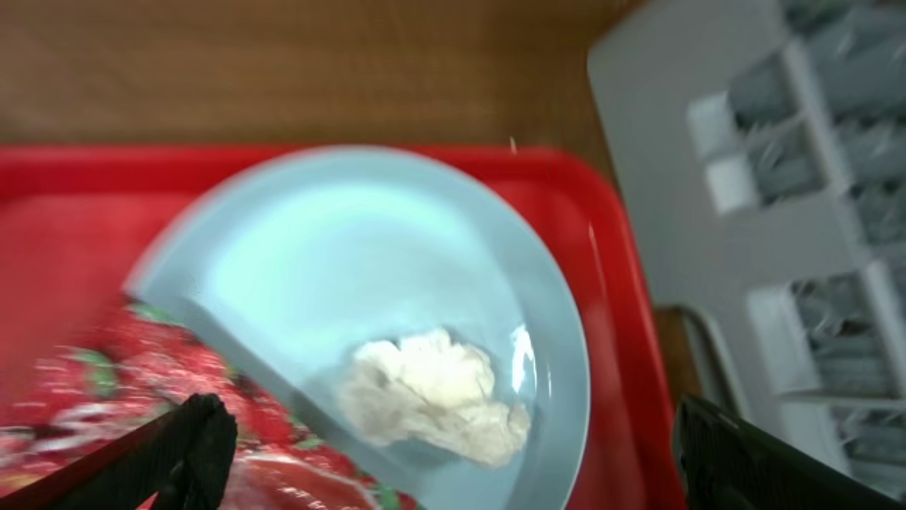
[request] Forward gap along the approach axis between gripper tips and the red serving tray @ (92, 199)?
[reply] 0.090 meters ahead.
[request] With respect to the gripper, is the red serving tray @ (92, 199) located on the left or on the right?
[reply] Should be left.
